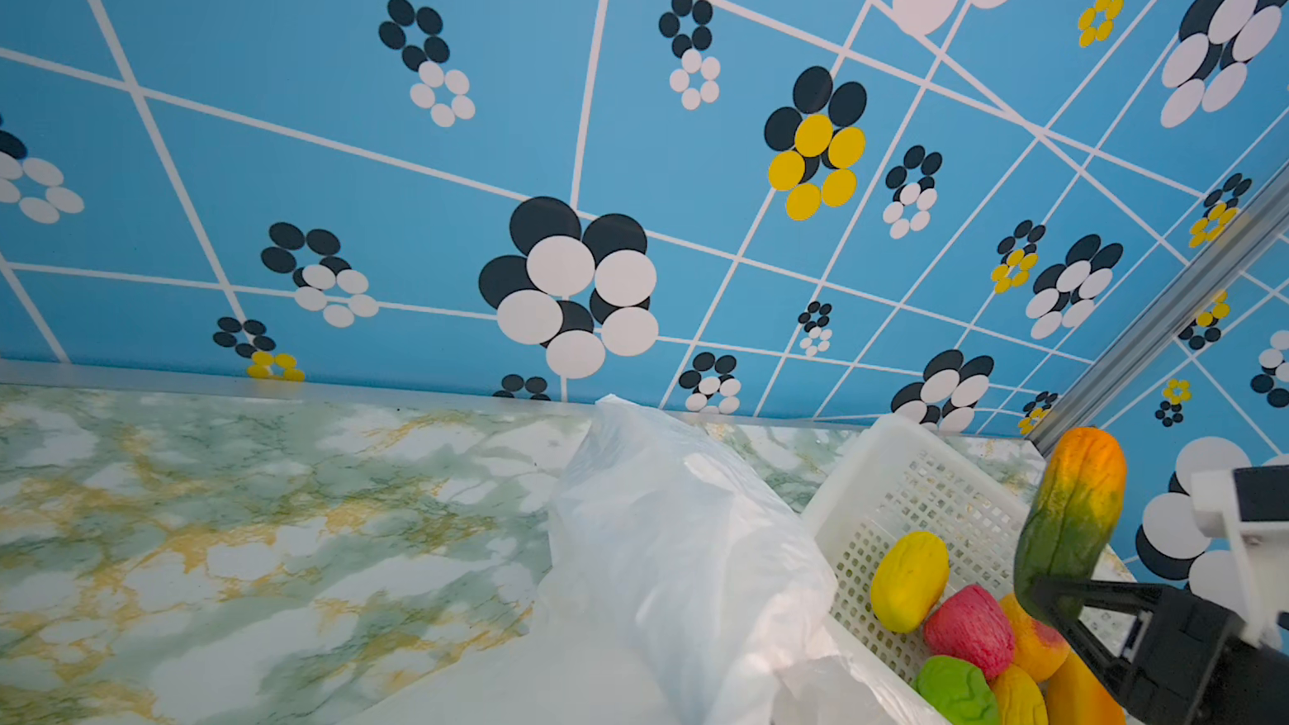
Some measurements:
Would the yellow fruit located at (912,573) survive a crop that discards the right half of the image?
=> no
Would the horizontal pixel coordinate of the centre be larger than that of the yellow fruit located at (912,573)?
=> no
